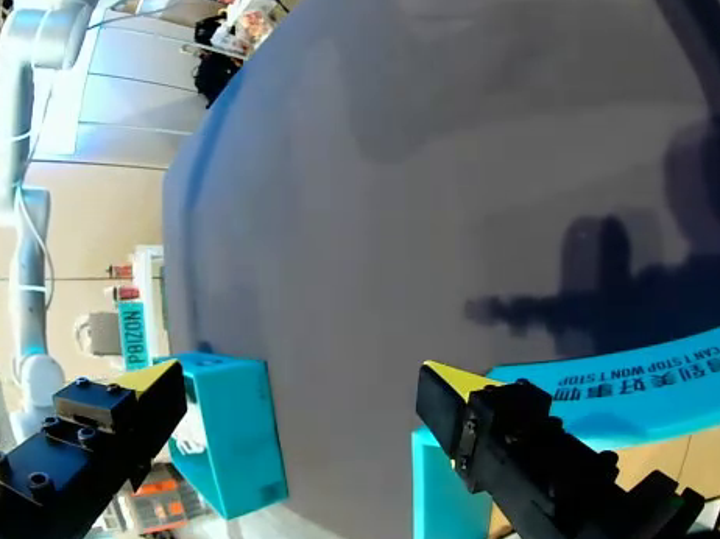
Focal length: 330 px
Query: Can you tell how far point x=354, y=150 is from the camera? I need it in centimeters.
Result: 40.6 centimeters
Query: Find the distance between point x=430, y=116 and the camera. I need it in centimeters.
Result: 32.7 centimeters
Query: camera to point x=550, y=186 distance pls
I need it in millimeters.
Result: 251 millimeters
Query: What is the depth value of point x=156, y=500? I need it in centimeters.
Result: 282.5 centimeters
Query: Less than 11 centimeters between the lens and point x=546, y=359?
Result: No
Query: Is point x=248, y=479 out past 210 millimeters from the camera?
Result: Yes
